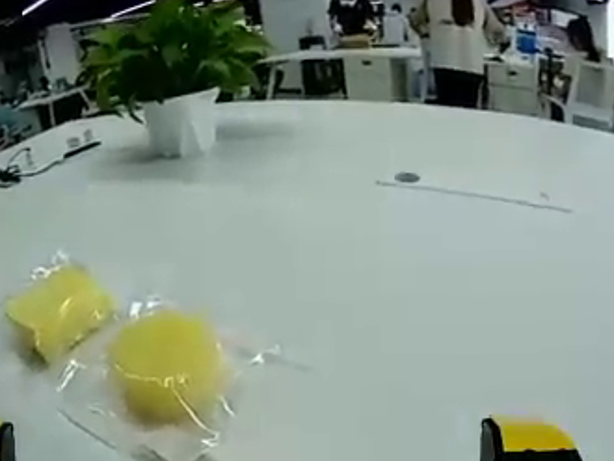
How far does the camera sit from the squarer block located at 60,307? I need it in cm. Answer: The squarer block located at 60,307 sits about 28.7cm away.
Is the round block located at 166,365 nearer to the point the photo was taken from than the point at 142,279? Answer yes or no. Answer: Yes
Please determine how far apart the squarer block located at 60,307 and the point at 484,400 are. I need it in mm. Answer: The distance is about 347mm.
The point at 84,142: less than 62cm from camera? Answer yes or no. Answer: No
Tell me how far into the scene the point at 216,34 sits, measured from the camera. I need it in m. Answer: 0.657m, roughly.
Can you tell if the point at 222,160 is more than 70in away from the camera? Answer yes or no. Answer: No
